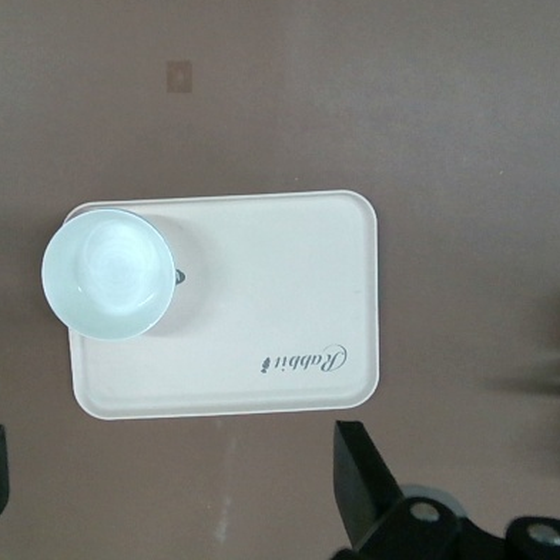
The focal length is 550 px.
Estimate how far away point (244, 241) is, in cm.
54.2
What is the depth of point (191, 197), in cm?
54.0
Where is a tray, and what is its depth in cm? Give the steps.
Position in the image: (268, 328)
Opposite edges: (218, 196), (229, 414)
Apparent size = sqrt((229 - 218)**2 + (414 - 196)**2) = 218 px
Physical size ~ 22.1 cm
Depth = focal length * physical size / apparent size = 550 * 22.1 / 218 = 55.8 cm
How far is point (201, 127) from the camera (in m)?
0.532
